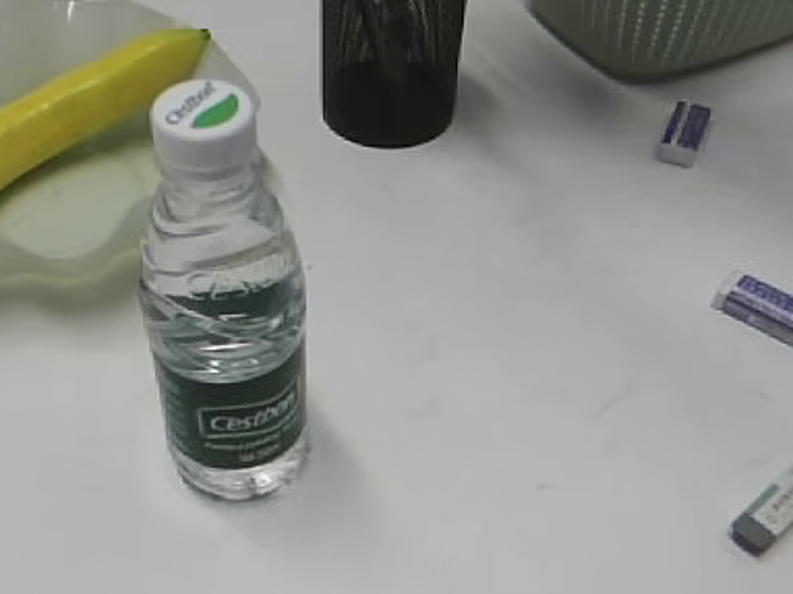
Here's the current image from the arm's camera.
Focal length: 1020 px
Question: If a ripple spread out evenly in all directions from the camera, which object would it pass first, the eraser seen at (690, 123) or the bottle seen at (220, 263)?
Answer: the bottle

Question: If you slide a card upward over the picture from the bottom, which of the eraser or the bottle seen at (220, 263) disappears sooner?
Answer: the bottle

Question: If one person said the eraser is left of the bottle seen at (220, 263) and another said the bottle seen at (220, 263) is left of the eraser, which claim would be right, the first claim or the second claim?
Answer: the second claim

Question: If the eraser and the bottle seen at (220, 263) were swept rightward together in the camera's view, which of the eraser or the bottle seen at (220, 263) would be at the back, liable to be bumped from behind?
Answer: the bottle

